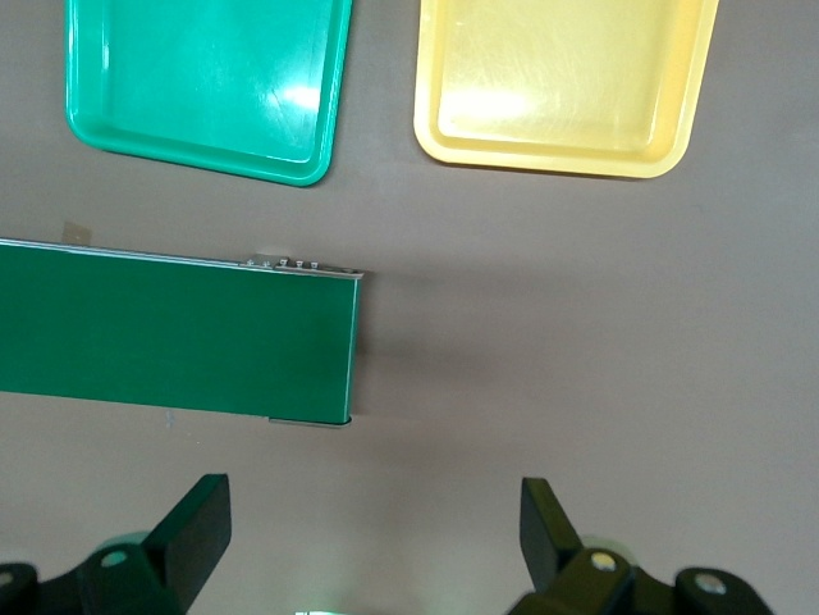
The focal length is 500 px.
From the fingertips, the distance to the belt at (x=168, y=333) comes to 15 inches.
